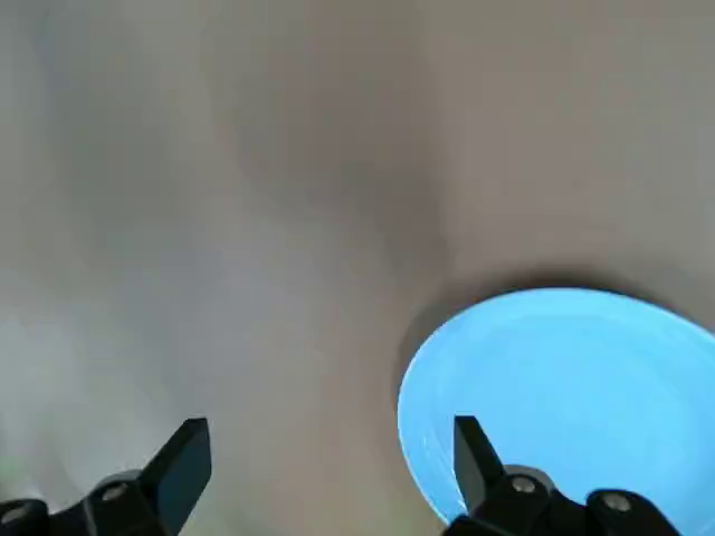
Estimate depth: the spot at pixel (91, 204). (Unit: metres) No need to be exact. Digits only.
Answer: 0.41
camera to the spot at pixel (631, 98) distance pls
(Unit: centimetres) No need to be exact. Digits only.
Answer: 21
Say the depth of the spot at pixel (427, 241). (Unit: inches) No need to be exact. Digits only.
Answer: 11
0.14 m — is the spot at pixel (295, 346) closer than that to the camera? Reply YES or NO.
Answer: NO
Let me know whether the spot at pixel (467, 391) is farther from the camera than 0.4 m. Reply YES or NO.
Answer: NO
